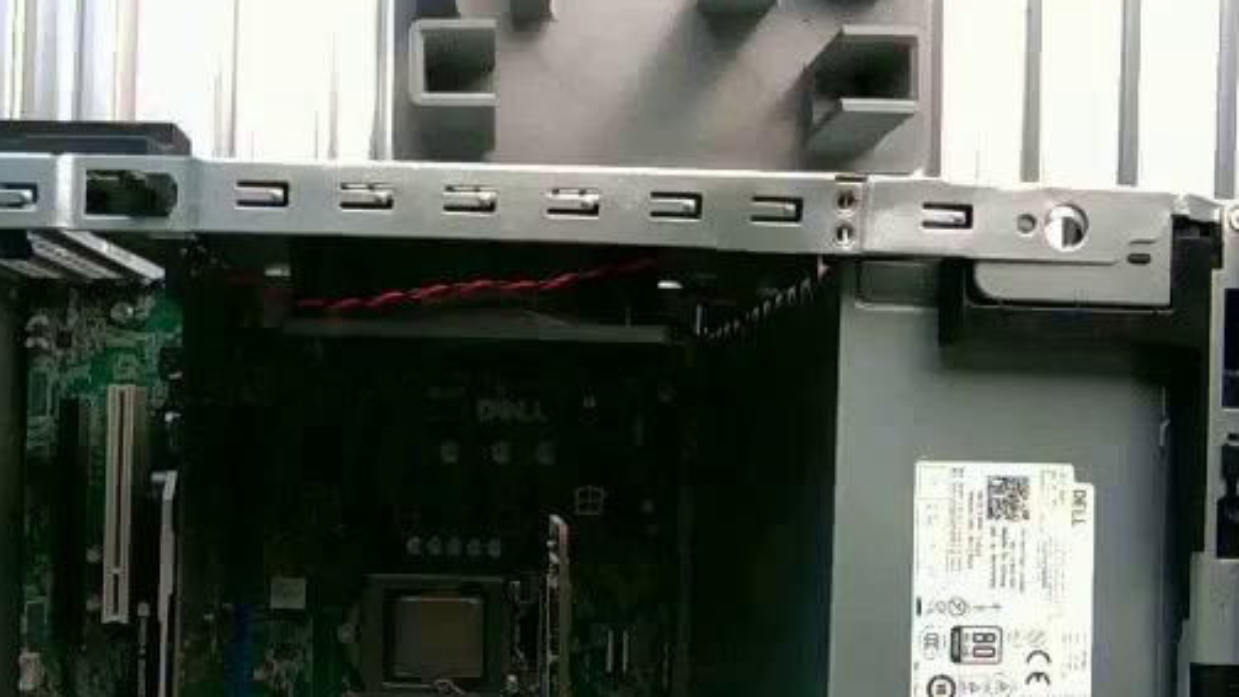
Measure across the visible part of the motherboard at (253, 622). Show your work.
Physical size ~ 24.3 cm
Endpoints: (24, 609), (674, 646)
Apparent size = sqrt((674 - 24)**2 + (646 - 609)**2) = 651 px
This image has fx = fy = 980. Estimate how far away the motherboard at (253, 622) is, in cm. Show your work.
Distance = focal length * physical size / apparent size = 980 * 24.3 / 651 = 36.6 cm
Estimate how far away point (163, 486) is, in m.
0.295
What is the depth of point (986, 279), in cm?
21.4
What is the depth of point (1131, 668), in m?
0.225
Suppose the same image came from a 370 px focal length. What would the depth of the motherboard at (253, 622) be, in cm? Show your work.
Distance = focal length * physical size / apparent size = 370 * 24.3 / 651 = 13.8 cm
